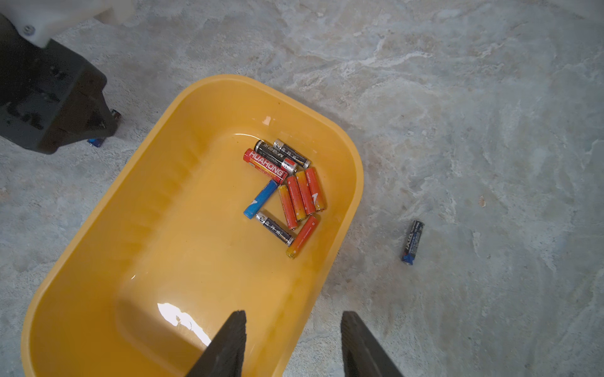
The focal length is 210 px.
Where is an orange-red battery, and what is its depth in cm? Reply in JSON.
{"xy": [311, 172], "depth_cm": 22.3}
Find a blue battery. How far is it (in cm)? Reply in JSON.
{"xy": [267, 191], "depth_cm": 21.9}
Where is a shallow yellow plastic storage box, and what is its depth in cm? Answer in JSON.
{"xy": [166, 261], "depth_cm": 21.1}
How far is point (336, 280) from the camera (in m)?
0.213
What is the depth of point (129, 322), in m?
0.197
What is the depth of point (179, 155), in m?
0.200
